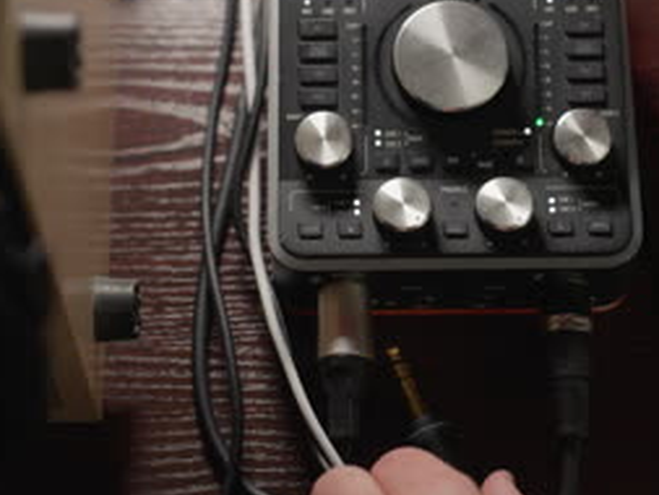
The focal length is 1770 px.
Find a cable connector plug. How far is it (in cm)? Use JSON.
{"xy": [345, 358], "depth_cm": 60.7}
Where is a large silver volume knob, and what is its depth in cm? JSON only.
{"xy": [451, 56], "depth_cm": 61.6}
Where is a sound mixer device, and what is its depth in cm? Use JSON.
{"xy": [451, 115], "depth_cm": 61.8}
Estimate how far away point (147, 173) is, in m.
0.677
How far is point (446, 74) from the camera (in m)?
0.614
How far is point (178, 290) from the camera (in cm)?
66.0
